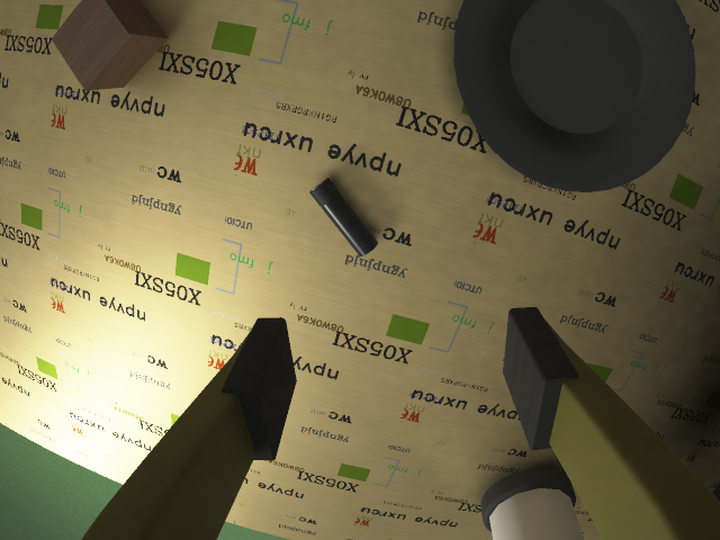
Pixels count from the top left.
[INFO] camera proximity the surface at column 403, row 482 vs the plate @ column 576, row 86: The plate @ column 576, row 86.
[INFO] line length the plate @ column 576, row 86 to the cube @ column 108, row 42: 10.5 in.
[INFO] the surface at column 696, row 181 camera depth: 9.4 in.
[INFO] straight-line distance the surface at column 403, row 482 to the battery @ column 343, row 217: 9.7 in.
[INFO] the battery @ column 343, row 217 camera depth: 10.1 in.
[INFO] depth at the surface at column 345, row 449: 13.8 in.
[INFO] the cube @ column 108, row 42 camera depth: 7.7 in.
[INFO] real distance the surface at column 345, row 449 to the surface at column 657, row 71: 14.2 in.
